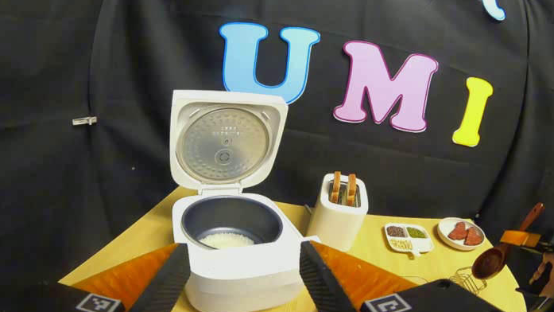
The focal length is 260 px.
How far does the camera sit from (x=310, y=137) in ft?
2.782

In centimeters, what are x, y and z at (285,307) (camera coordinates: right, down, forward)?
(3.0, 34.7, 42.8)

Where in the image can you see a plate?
[450, 238]

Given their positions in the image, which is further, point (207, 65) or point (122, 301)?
point (207, 65)

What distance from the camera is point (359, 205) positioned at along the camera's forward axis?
0.600 meters

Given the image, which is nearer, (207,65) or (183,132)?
(183,132)

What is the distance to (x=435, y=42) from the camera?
0.667 metres

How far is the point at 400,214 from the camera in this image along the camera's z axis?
2.860 ft

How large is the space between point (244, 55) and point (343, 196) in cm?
57.5

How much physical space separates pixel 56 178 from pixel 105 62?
53.0 cm

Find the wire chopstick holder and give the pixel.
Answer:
(467,278)

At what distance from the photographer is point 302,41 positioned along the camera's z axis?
0.737 m

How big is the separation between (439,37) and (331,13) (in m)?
0.404

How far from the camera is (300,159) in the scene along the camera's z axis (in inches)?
34.57

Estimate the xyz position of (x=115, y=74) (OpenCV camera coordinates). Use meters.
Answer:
(-0.599, -0.339, 0.764)

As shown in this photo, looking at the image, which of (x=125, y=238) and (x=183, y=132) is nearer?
(x=183, y=132)

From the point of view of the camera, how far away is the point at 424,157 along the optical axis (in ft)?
2.598

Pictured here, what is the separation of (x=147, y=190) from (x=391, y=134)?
3.202 ft

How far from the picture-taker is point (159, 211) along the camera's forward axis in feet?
2.311
